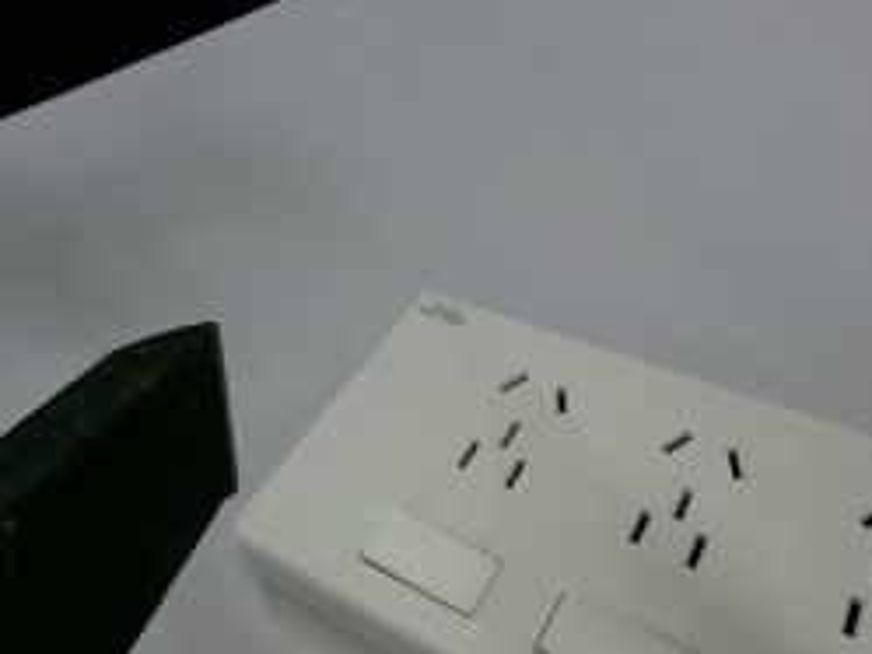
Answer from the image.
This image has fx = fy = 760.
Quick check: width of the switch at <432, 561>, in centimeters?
1.2
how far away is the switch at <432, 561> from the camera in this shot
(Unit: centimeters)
16.4
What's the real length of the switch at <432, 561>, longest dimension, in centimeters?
2.8
